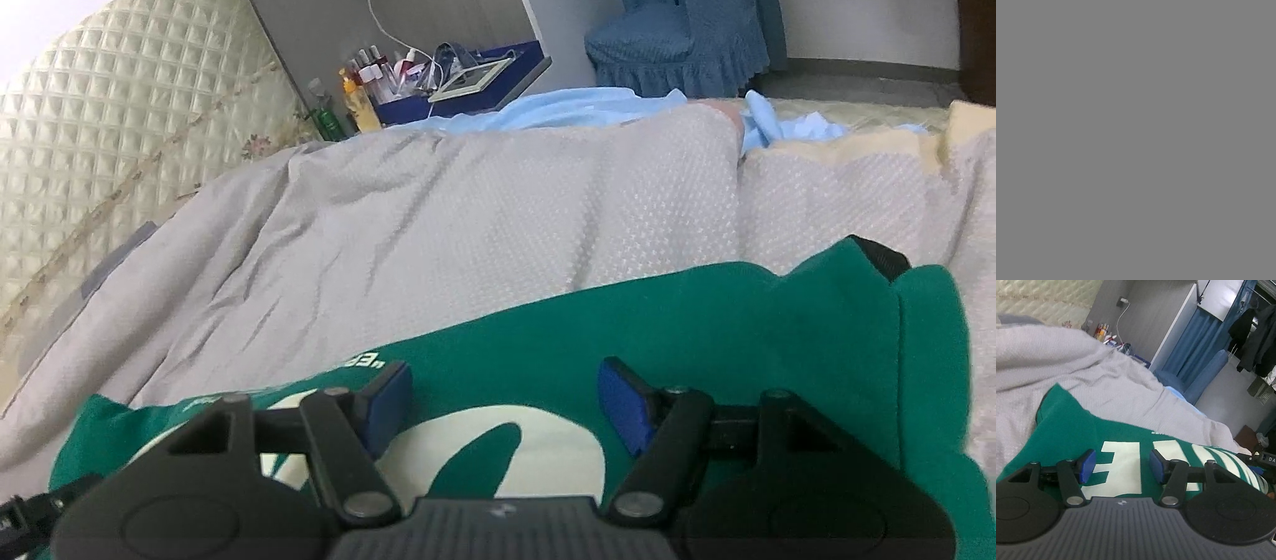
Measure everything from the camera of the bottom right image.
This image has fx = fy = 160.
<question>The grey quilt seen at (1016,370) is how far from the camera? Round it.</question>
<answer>24 cm</answer>
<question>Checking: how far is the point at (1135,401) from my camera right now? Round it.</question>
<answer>44 cm</answer>
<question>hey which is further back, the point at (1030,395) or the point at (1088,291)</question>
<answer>The point at (1088,291)</answer>
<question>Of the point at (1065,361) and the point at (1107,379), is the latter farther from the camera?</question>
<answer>Yes</answer>
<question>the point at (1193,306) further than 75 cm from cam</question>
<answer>Yes</answer>
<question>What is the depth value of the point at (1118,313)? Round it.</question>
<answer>107 cm</answer>
